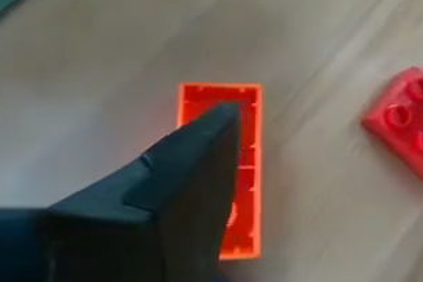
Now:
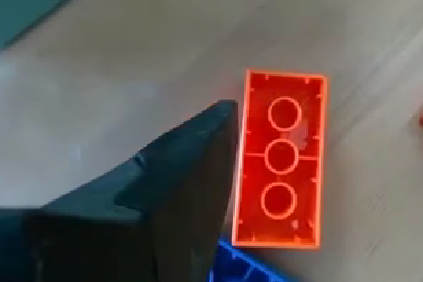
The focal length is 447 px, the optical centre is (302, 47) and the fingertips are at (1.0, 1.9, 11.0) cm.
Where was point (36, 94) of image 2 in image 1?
out of view
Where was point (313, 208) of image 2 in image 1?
[253, 217]
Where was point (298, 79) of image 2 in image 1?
[233, 89]
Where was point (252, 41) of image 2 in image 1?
[186, 55]
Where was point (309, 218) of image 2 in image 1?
[249, 227]
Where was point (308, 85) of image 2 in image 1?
[243, 95]
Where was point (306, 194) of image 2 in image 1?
[246, 203]
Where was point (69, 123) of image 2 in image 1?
out of view
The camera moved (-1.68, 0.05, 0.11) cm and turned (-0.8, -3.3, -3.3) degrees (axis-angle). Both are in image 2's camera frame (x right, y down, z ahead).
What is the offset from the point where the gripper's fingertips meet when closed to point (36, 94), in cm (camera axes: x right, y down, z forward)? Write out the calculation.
Match in image 1: out of view, so can't triangulate
Estimated depth ~ 18.0 cm
Right of the camera = (x - centre x) * depth / focal length = (36 - 302) * 18.0 / 447 = -10.7 cm
Down from the camera = (y - centre y) * depth / focal length = (94 - 47) * 18.0 / 447 = 1.9 cm
Offset = (right, down, depth) - fingertips = (-10.7, 1.9, 18.0) - (1.0, 1.9, 11.0) = (-11.7, 0.0, 7.0) cm
Between the fingers? no
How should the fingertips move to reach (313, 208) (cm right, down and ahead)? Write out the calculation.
Match in image 1: (253, 217)
Lens distortion: small
Without the rotation = (253, 217) rotated by (0.8, 3.3, 3.3) degrees = (270, 207)
Shift in x = 270 - 313 = -43 px
Pixels from centre = 270 - 302 = -32 px
Depth = (focal length * move right - pixels from centre * move ahead) / shift = (447 * (-1.68) - (-32) * 0.11) / (-43) = (-750.96 - (-3.52)) / (-43) = -747.44 / (-43) = 17.4 cm
Right of the camera = (x - centre x) * depth / focal length = (313 - 302) * 17.4 / 447 = 0.4 cm
Down from the camera = (y - centre y) * depth / focal length = (208 - 47) * 17.4 / 447 = 6.3 cm
Offset = (right, down, depth) - fingertips = (0.4, 6.3, 17.4) - (1.0, 1.9, 11.0) = (-0.6, 4.4, 6.4) cm
Between the fingers? no
